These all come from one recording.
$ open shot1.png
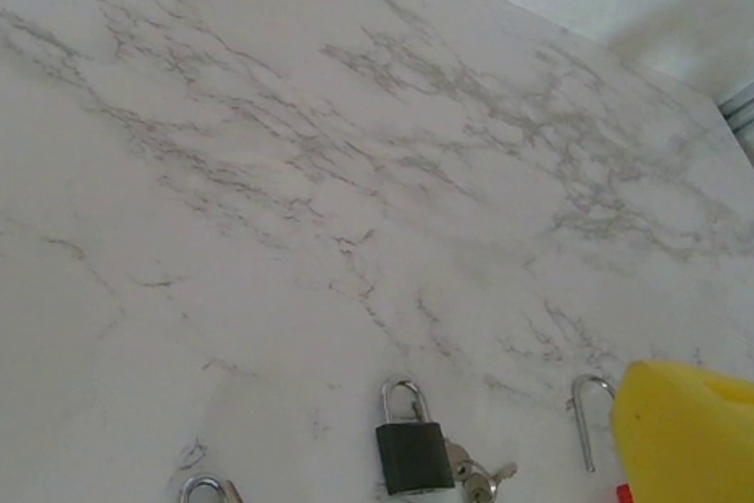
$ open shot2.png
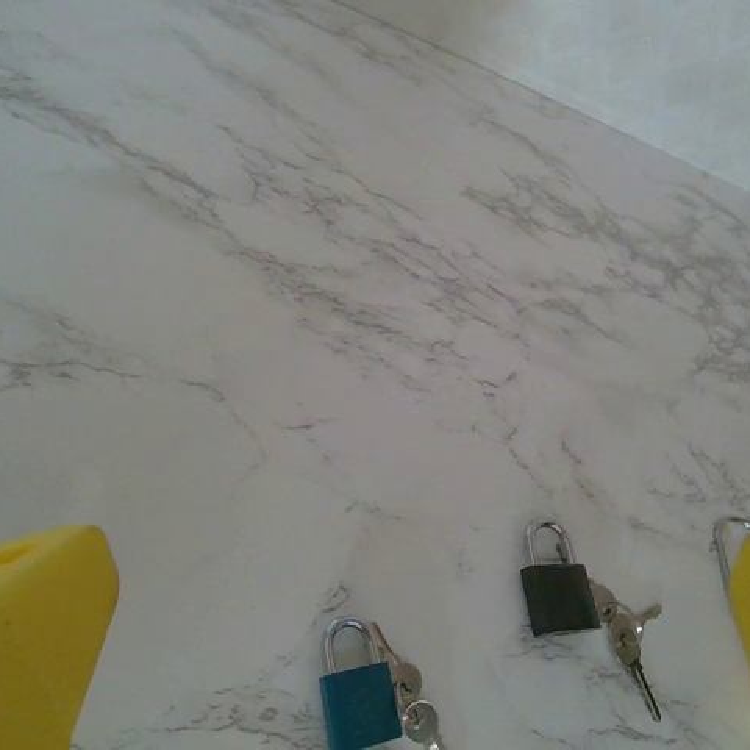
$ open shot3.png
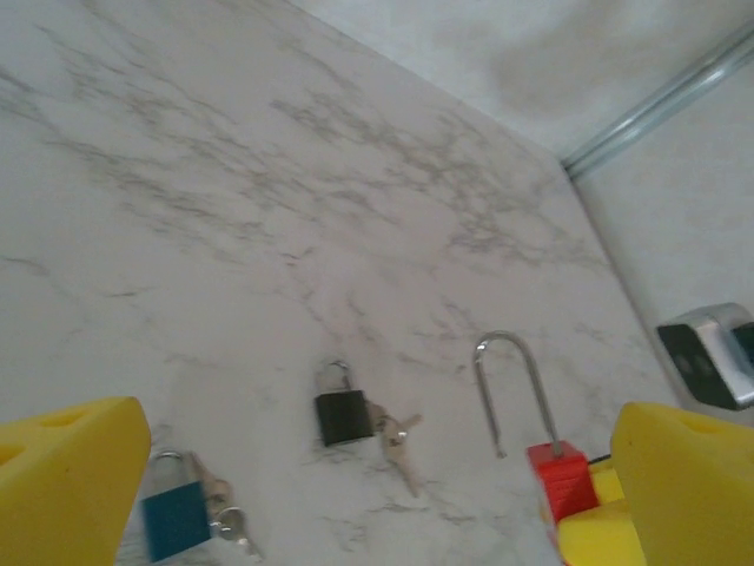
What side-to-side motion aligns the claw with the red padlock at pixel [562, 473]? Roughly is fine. Something like 3 inches to the right.
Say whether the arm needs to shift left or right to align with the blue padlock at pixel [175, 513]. My answer: left.
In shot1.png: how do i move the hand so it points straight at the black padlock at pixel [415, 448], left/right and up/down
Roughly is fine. It needs 2 inches to the right and 6 inches down.
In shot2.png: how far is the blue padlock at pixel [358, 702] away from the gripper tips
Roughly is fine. Around 5 inches to the blue padlock at pixel [358, 702].
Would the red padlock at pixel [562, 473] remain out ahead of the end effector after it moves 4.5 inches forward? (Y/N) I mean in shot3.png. N
